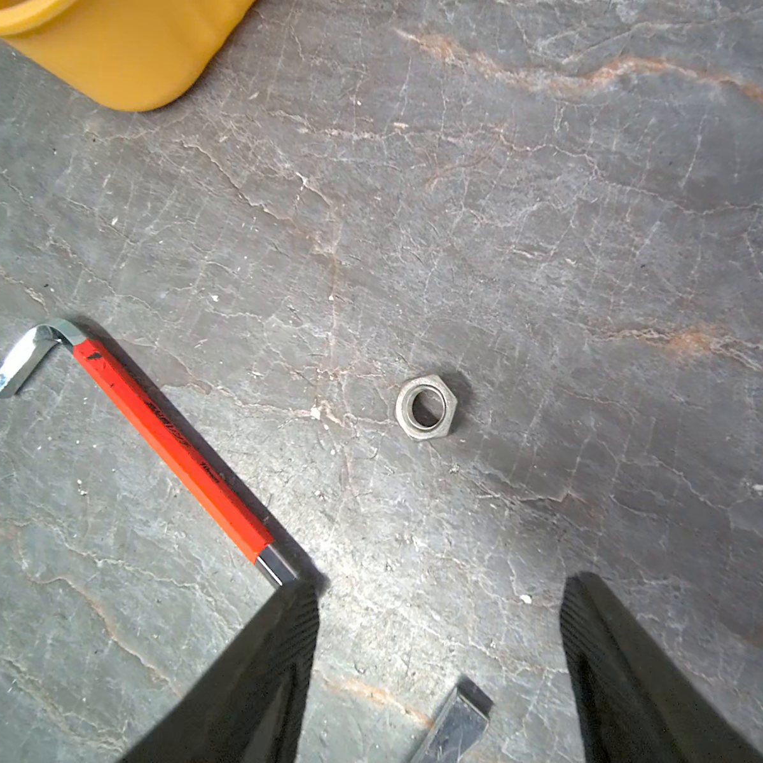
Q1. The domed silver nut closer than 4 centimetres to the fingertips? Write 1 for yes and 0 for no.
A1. 0

